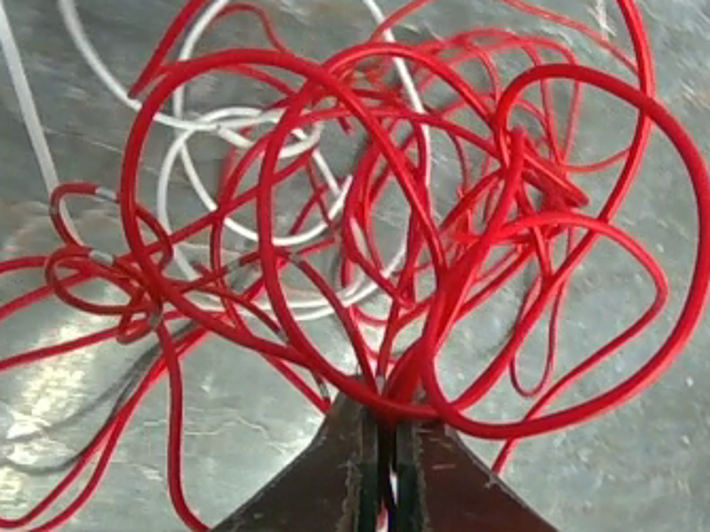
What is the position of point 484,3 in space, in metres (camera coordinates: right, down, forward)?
(0.035, -0.072, 0.226)

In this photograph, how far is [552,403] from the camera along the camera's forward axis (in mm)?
277

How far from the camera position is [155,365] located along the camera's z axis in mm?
201

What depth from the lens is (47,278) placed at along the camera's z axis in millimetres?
185

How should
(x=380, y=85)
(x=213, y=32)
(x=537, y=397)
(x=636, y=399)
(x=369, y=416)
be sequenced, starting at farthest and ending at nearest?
(x=636, y=399) > (x=537, y=397) > (x=380, y=85) > (x=213, y=32) > (x=369, y=416)

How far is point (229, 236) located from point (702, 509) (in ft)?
0.82

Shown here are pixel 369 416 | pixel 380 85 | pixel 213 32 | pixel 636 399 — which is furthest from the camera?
pixel 636 399

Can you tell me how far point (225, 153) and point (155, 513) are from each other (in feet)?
0.30

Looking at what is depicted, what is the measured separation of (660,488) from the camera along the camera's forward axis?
32.2cm

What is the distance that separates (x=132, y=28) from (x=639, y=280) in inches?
7.41

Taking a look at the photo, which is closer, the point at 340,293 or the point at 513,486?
the point at 340,293

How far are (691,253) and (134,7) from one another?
0.697 ft

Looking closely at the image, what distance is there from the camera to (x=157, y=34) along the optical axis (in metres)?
0.18

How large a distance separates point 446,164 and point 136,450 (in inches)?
4.39

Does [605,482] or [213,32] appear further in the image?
[605,482]

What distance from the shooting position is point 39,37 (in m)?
0.17

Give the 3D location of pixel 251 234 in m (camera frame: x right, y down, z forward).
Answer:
(-0.024, -0.007, 0.200)

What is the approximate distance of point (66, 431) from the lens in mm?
195

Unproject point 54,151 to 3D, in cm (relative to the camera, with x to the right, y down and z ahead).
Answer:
(-6.4, -2.4, 18.0)

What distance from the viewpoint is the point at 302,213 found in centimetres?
21.1

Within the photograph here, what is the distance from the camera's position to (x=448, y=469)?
97mm

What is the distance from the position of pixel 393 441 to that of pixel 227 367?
0.11m

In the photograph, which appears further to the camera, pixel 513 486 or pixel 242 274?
pixel 513 486
